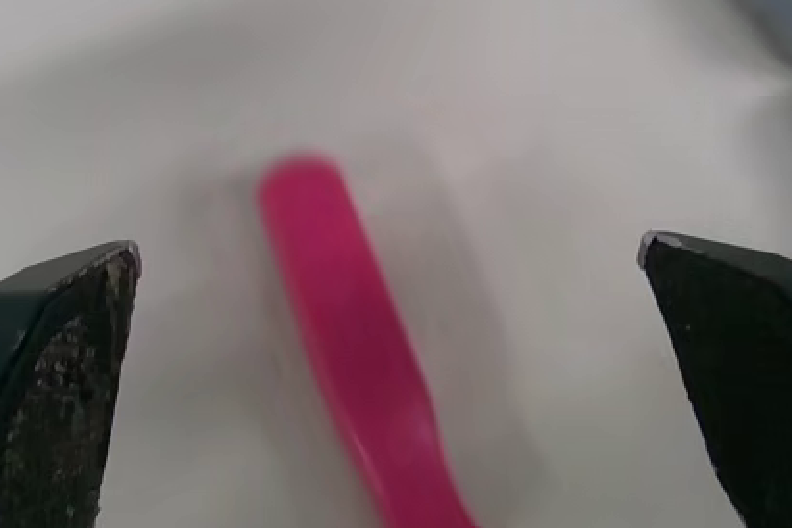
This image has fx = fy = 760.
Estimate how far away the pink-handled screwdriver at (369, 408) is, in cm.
14.7
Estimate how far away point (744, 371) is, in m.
0.080
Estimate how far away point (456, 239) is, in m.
0.177
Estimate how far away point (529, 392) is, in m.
0.156
